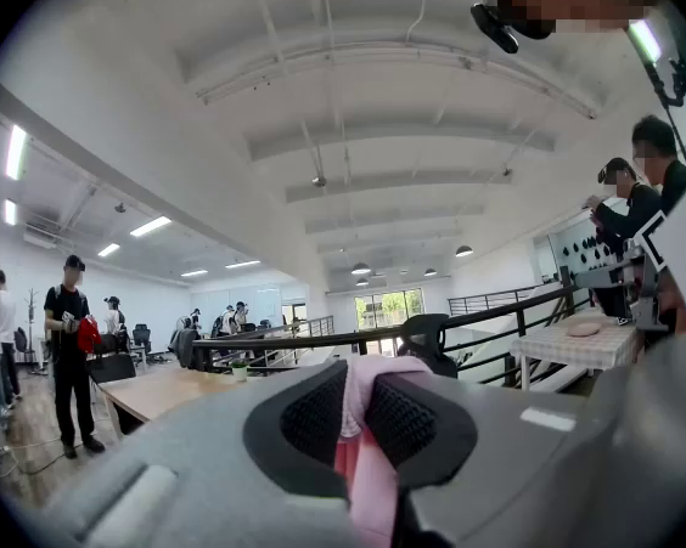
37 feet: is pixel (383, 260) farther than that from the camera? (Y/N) N.
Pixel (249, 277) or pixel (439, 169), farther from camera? Pixel (249, 277).
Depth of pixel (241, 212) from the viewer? 8.0 feet.
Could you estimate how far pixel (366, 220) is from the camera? 18.0 feet.
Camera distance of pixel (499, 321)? 16.9 feet.
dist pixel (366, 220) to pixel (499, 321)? 19.2 feet.
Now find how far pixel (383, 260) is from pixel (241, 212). 19.2 feet.
